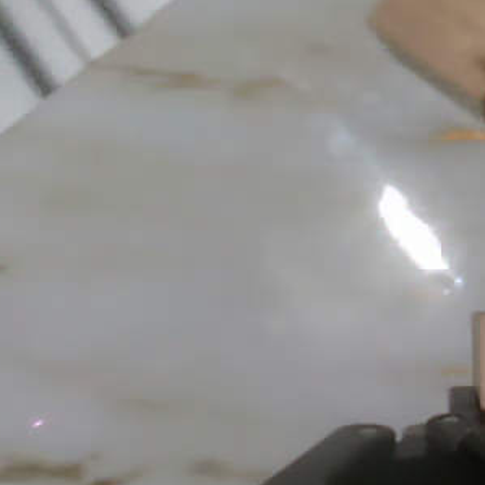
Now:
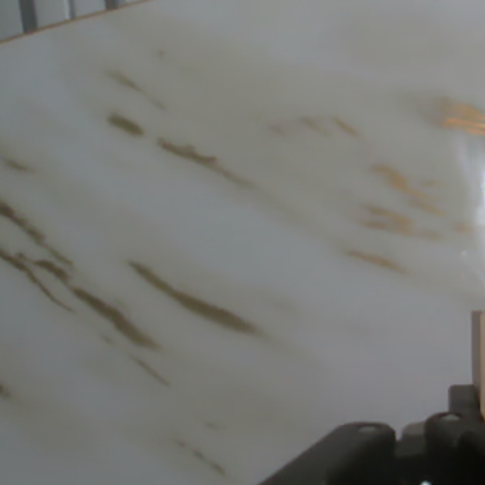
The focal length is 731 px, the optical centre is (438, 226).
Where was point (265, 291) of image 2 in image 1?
out of view
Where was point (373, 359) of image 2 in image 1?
out of view
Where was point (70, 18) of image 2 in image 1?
out of view
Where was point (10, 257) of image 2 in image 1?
out of view
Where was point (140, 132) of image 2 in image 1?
out of view
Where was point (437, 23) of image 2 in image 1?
out of view
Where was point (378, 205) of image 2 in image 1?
out of view
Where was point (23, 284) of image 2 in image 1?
out of view
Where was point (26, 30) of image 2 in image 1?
out of view
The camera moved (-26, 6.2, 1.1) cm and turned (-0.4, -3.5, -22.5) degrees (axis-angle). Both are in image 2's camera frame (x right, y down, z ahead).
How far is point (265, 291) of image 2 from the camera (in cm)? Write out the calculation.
Match in image 1: out of view, so can't triangulate
Estimated depth ≈ 33.1 cm
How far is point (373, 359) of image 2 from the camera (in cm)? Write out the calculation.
Match in image 1: out of view, so can't triangulate
Estimated depth ≈ 32.0 cm
